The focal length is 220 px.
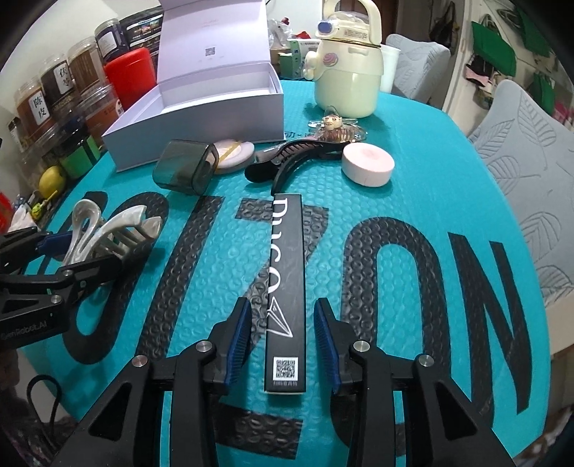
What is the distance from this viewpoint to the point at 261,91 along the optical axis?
330 millimetres

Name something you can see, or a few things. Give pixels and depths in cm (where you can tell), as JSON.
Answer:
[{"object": "long black printed carton", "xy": [287, 287], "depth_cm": 10.6}, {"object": "teal bubble-textured mat", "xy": [413, 201], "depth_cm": 17.6}, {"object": "cream cartoon water bottle", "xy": [350, 72]}, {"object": "round pink puck", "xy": [368, 165], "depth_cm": 17.0}, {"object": "black plastic hair clip", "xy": [287, 158], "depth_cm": 17.9}]

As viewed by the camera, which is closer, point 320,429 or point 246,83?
point 320,429

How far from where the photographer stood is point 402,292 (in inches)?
5.10

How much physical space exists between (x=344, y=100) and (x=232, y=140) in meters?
0.162

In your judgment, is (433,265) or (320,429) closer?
(320,429)

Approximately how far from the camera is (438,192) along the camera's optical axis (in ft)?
0.607

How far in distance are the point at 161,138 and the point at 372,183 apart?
22.4 centimetres

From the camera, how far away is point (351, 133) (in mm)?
196

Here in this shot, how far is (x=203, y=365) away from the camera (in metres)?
0.067

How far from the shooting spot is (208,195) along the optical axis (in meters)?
0.181

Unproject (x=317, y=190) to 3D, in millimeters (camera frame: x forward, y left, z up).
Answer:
(181, -29, 46)

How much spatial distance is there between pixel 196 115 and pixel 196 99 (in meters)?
0.218

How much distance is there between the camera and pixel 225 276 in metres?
0.139

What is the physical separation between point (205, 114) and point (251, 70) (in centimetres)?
22.0

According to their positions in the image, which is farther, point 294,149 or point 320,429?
point 294,149

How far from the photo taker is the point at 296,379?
0.271 ft

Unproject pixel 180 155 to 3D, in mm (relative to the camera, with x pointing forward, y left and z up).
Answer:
(159, 85, 74)
